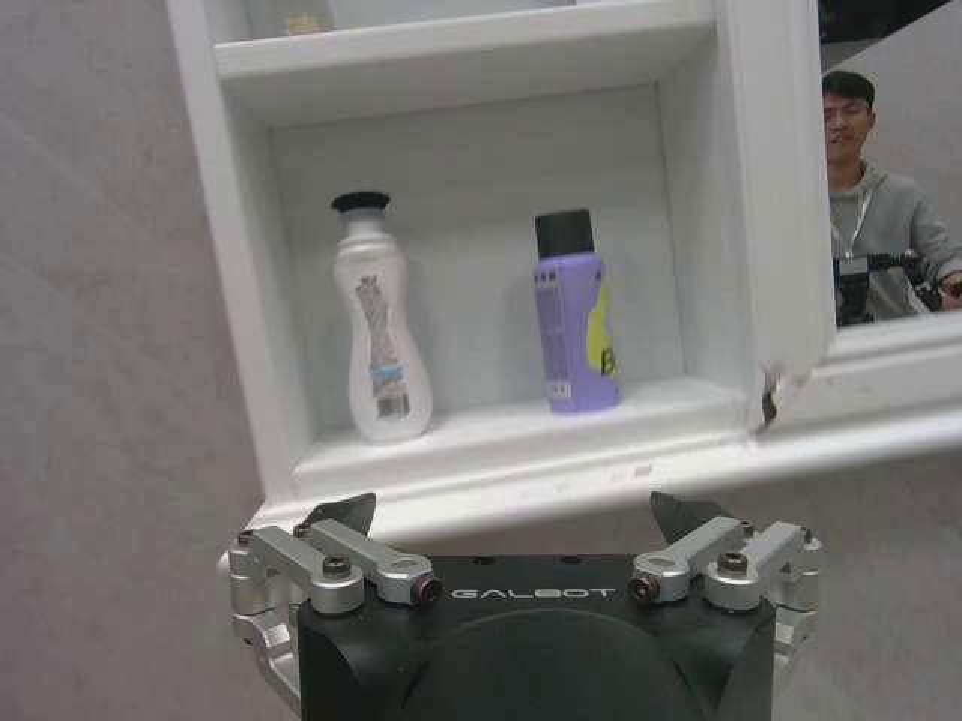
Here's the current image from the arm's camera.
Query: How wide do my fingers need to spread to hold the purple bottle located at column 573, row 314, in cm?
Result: Approximately 4.1cm.
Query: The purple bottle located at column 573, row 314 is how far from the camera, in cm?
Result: Its depth is about 34.4cm.
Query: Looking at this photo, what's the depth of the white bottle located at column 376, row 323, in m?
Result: I'd say 0.338m.
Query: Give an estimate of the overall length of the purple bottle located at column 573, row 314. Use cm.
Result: I'd guess 11.7cm.
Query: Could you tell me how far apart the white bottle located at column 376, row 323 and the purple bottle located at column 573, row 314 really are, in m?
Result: Just about 0.113m.
